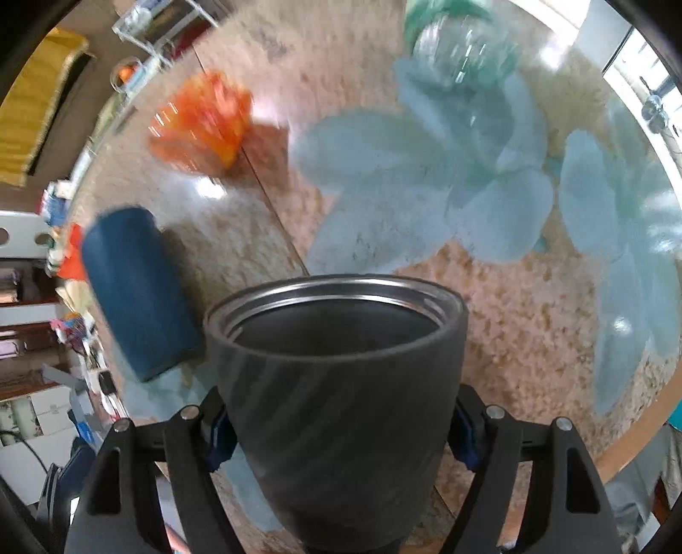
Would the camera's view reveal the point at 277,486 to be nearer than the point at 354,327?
Yes

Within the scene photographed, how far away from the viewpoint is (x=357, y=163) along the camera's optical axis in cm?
11.6

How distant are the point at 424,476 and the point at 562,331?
0.09m

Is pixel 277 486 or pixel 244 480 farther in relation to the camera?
pixel 244 480

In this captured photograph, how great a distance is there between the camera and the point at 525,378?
9.7 centimetres

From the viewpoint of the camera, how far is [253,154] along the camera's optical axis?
0.430ft

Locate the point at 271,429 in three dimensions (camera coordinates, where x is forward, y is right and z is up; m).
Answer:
(0.055, -0.017, -0.034)

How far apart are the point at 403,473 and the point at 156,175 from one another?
24.6 centimetres

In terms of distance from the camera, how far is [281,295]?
0.10 meters

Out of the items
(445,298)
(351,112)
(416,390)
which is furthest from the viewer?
(351,112)

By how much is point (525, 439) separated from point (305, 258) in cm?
12.0

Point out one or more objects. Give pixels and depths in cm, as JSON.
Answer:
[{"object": "worktop", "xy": [490, 298], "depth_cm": 10.2}, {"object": "dark cup", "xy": [337, 384], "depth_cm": 4.9}]

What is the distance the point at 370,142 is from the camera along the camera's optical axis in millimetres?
114

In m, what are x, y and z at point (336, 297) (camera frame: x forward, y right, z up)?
(0.104, -0.003, -0.003)

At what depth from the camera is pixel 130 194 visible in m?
0.17

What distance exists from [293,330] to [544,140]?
0.16 meters

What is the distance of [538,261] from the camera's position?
0.312 ft

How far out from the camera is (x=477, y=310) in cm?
10.4
